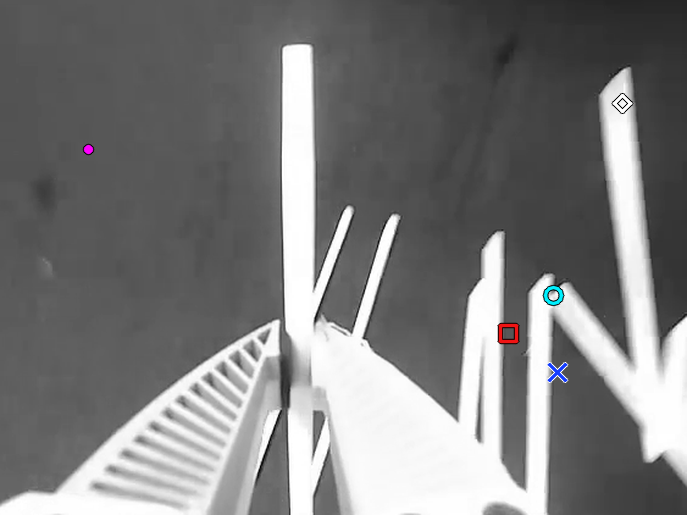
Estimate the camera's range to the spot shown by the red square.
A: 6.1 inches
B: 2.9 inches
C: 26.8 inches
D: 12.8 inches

D

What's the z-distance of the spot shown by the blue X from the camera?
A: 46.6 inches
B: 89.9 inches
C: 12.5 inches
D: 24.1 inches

C

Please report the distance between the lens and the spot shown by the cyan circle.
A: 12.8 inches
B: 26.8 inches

A

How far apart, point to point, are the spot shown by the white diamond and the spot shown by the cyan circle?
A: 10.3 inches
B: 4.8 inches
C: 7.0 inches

B

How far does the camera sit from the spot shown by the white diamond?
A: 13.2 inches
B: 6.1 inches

A

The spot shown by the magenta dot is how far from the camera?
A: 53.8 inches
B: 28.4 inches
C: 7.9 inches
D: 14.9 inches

D

